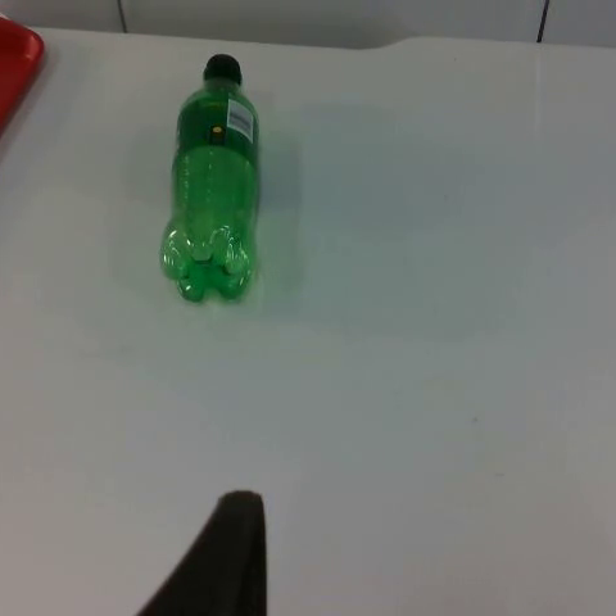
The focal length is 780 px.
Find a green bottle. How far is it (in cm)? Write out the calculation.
Pixel: (207, 247)
Edge pixels: (172, 176), (258, 181)
Size in the image = sqrt((258 - 172)^2 + (181 - 176)^2) = 86 px
Real size ≈ 5.9 cm
Distance from the camera = focal length * real size / size in the image = 780 * 5.9 / 86 = 53.5 cm
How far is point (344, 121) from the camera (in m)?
0.649
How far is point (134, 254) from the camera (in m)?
0.554
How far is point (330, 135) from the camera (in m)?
0.638
